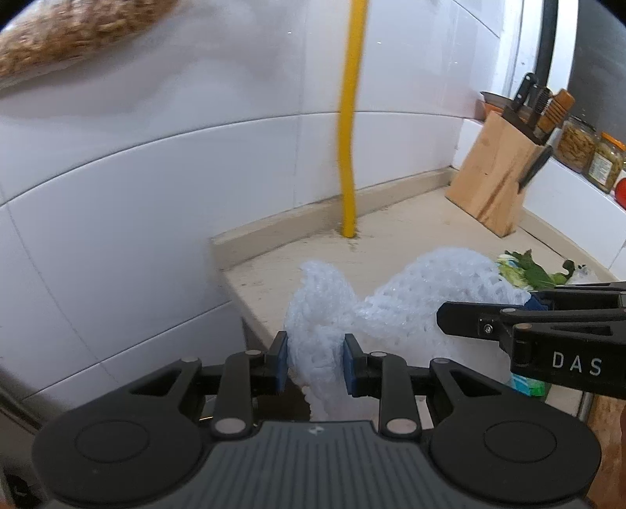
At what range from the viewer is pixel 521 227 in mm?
530

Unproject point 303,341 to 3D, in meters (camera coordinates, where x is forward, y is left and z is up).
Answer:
(0.128, 0.006, -0.032)

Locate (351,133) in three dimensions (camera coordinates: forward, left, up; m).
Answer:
(0.352, -0.046, 0.179)

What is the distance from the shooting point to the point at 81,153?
0.575 feet

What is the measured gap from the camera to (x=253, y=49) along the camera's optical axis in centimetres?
22.2

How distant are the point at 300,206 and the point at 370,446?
36.9 cm

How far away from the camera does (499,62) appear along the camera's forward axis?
19.25 inches

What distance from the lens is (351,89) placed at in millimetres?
311

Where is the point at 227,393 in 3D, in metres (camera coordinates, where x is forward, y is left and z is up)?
(0.074, 0.025, -0.035)

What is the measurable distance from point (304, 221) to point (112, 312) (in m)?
0.28

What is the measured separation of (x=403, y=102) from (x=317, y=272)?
391mm

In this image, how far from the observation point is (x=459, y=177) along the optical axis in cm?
52.5

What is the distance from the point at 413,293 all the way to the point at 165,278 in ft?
0.93

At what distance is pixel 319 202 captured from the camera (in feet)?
1.36

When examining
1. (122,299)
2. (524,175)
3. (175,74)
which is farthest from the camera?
(524,175)

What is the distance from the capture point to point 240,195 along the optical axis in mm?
325

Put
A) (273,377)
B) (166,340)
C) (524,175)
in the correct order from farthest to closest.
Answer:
(524,175) > (166,340) > (273,377)

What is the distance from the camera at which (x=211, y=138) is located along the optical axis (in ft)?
0.85

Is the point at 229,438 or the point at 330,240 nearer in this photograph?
the point at 229,438

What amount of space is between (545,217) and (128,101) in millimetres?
729

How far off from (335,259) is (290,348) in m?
0.27

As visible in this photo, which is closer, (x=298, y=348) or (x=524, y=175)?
(x=298, y=348)

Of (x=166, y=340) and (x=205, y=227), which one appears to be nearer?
(x=205, y=227)
